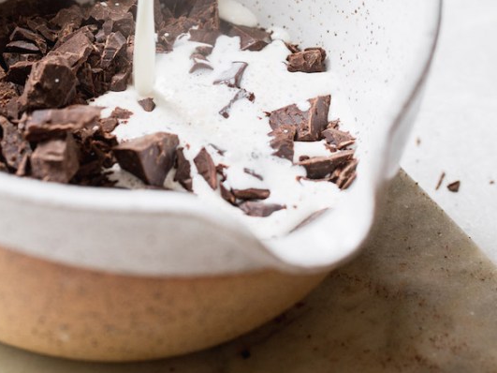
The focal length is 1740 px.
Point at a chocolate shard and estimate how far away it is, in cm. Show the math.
Location: (58, 122)
Opposite edges: (20, 129), (100, 112)
Apparent span = √((100 - 20)² + (129 - 112)²) = 82 px
Real span ≈ 2.4 cm
Distance = focal length × real span / apparent span = 1740 × 2.4 / 82 = 50.9 cm
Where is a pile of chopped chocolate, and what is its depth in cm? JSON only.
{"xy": [88, 59], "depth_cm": 55.9}
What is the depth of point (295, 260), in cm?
44.6
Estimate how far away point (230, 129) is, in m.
0.55
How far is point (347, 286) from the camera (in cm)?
52.6
